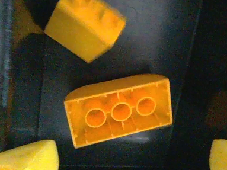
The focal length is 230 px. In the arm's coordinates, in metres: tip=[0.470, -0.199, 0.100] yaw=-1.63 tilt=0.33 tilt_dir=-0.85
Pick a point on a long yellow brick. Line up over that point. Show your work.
Long yellow brick: at (117, 111)
Spot straight below the gripper: (113, 105)
Offset right in the image ≈ 0.002 m
Offset up in the image ≈ -0.006 m
Image right, in the arm's axes = (cos(yaw), sin(yaw)) = (cos(-1.63), sin(-1.63)) = (-0.059, -0.998)
Image up, in the arm's axes = (-sin(yaw), cos(yaw)) = (0.998, -0.059)
Move = offset right * image right + offset up * image up = 0.002 * (-0.059, -0.998) + (-0.006) * (0.998, -0.059) = (-0.006, -0.002) m
Goal = tip + move = (0.470, -0.199) + (-0.006, -0.002) = (0.464, -0.201) m
Length of the move = sqrt((-0.006)^2 + (-0.002)^2) = 0.006 m
Already lined up (within 0.02 m)? 0.006 < 0.02, so yes
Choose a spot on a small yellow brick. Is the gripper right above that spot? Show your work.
Small yellow brick: at (84, 22)
Spot straight below the gripper: (113, 105)
Offset right in the image ≈ -0.015 m
Offset up in the image ≈ 0.050 m
Image right, in the arm's axes = (cos(yaw), sin(yaw)) = (cos(-1.63), sin(-1.63)) = (-0.059, -0.998)
Image up, in the arm's axes = (-sin(yaw), cos(yaw)) = (0.998, -0.059)
Move = offset right * image right + offset up * image up = -0.015 * (-0.059, -0.998) + 0.050 * (0.998, -0.059) = (0.051, 0.012) m
Goal = tip + move = (0.470, -0.199) + (0.051, 0.012) = (0.521, -0.187) m
Length of the move = sqrt(0.051^2 + 0.012^2) = 0.052 m
Lined up (within 0.02 m)? 0.052 >= 0.02, so no
